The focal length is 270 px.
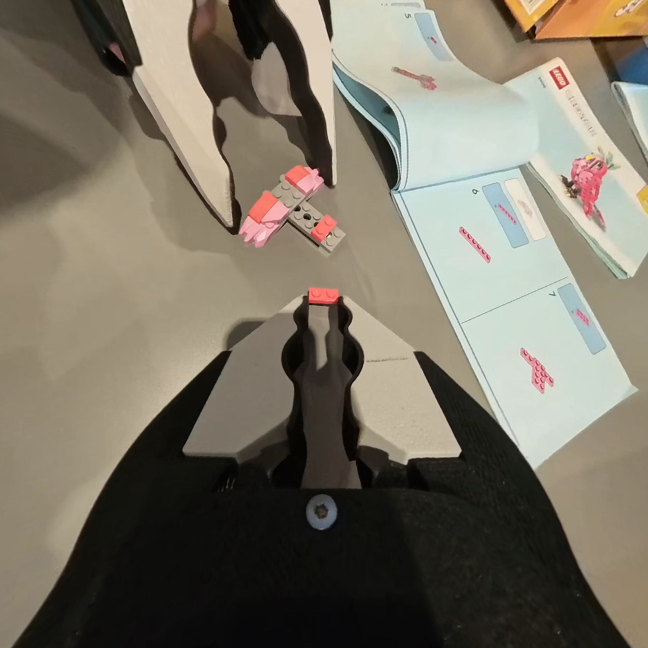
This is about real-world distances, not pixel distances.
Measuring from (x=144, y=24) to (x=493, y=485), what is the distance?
0.576 feet

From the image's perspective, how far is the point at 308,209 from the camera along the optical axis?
0.16 m

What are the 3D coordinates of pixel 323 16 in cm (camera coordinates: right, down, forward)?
(0.0, -14.8, 13.1)

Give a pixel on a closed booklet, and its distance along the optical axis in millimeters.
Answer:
(578, 168), 248 millimeters

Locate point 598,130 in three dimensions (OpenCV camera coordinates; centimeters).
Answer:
(27.2, -19.2, 26.9)

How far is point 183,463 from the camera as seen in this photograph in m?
0.06

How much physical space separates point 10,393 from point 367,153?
0.23 metres

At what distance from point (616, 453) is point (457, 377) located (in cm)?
12.9

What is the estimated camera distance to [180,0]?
0.10m

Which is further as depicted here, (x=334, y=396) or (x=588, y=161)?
(x=588, y=161)

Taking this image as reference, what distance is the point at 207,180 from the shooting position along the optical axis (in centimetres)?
12.7

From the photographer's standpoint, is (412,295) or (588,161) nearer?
(412,295)

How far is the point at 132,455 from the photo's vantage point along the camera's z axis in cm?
6.4

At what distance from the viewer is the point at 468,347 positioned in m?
0.18

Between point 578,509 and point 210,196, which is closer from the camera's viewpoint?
point 210,196

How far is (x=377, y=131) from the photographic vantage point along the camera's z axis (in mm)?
200

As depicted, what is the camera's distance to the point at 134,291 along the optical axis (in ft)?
0.44

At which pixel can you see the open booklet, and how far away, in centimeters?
(508, 280), 19.7 centimeters

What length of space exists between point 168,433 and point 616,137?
1.494 feet
